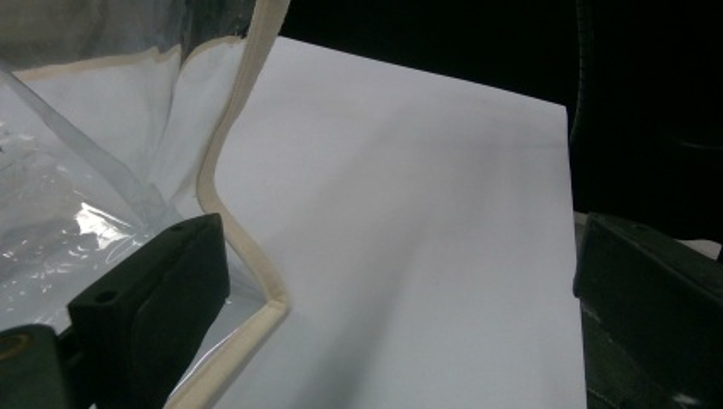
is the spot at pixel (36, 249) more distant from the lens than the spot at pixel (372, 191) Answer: no
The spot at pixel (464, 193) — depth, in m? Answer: approximately 0.297 m
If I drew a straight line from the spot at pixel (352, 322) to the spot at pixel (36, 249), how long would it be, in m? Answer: approximately 0.167 m
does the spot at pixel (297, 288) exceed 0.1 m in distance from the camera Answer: yes
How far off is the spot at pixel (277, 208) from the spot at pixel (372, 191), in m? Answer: approximately 0.074 m
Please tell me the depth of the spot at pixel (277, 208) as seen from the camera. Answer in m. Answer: approximately 0.247 m
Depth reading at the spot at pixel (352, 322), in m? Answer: approximately 0.179 m
